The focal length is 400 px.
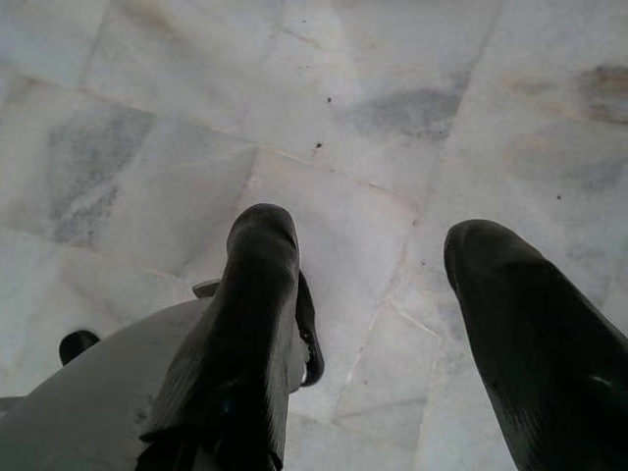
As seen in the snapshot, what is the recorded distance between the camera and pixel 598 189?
63.8cm

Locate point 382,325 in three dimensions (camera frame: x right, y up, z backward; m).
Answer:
(0.109, -0.147, -0.637)

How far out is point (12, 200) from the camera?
0.64 m

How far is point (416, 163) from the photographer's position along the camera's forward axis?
637mm

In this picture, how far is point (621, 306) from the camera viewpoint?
2.095ft

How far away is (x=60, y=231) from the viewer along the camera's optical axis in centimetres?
64.0

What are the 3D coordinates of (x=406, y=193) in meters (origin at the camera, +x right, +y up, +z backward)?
(0.148, 0.063, -0.637)

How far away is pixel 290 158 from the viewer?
0.64m

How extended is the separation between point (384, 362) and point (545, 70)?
53.8 cm

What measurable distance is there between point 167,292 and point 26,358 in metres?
0.25

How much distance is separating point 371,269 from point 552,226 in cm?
30.2

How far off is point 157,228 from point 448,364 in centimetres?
52.0

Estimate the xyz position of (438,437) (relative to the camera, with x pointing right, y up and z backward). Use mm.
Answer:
(198, -325, -632)

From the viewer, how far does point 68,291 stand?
0.64 m

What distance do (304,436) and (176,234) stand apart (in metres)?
0.38

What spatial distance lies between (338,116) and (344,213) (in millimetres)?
156

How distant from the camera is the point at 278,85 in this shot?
63.7 centimetres

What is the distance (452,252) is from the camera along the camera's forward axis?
101 mm
